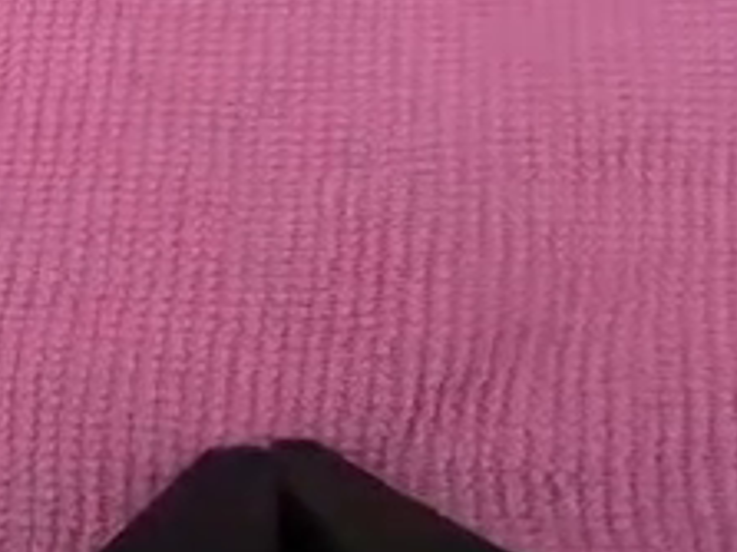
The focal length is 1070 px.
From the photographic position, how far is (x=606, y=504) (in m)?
0.115

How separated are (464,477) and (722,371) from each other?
30 millimetres

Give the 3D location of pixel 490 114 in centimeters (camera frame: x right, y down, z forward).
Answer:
(1.3, -1.9, 13.1)

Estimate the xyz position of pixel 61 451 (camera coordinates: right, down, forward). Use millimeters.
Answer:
(-31, 18, 106)

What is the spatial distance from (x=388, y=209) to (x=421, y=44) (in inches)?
0.90

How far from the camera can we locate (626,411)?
0.118 meters

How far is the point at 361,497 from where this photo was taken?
8.8cm

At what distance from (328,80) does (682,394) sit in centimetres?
5.2

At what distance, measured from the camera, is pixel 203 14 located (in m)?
0.129

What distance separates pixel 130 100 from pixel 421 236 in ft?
0.120

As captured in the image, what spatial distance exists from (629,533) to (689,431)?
13 millimetres

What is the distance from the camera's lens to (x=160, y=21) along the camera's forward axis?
0.128 metres

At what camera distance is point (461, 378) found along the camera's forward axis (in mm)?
117

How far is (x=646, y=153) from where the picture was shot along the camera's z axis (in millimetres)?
133

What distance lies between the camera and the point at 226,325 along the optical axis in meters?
0.115

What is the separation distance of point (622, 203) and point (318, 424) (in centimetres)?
4.4

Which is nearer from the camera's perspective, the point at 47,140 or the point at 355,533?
the point at 355,533

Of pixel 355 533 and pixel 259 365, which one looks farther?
pixel 259 365

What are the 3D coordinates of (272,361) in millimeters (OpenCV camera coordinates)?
(-10, 9, 114)

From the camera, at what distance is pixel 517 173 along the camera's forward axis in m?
0.128

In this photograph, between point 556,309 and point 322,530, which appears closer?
point 322,530
